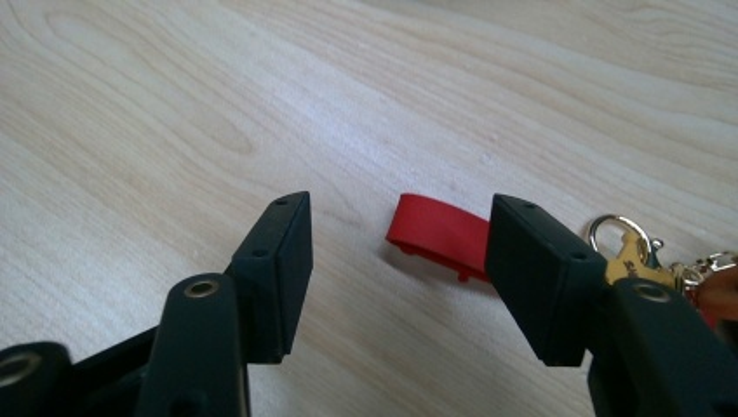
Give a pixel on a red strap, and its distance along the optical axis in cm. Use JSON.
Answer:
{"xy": [436, 230], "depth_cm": 11.7}

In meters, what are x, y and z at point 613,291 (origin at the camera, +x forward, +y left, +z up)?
(0.067, -0.044, -0.015)

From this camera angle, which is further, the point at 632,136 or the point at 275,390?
the point at 632,136

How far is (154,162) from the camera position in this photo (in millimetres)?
133

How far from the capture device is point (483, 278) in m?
0.123

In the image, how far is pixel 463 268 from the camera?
119 millimetres

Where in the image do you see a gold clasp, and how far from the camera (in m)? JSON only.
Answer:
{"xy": [625, 252], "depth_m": 0.123}

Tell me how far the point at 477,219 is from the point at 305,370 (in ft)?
0.231

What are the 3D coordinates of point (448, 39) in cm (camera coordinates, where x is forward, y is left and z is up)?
(15.8, -3.4, 7.1)

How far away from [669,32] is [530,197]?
0.110 metres

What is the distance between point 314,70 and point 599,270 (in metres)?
0.122

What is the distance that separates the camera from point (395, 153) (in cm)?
14.0

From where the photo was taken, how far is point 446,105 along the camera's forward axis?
0.148 metres

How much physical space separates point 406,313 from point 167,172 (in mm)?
95

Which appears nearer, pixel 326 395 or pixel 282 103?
pixel 326 395

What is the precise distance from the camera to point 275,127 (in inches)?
5.51

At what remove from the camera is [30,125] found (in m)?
0.134

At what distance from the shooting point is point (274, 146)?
13.8cm
